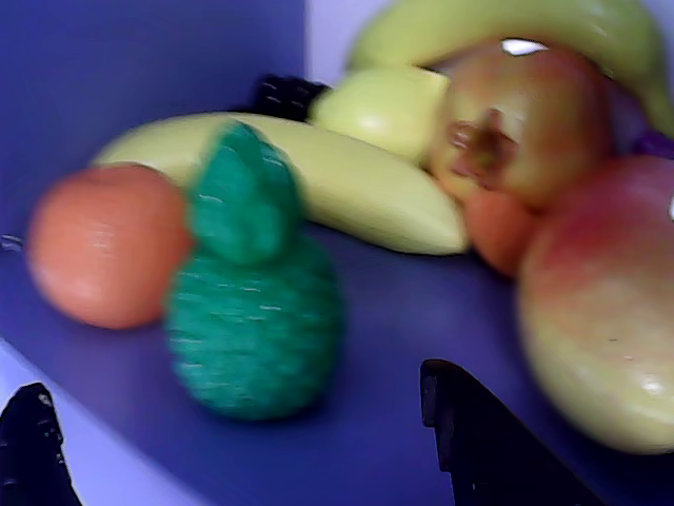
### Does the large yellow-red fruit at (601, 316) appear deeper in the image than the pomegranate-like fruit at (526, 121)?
No.

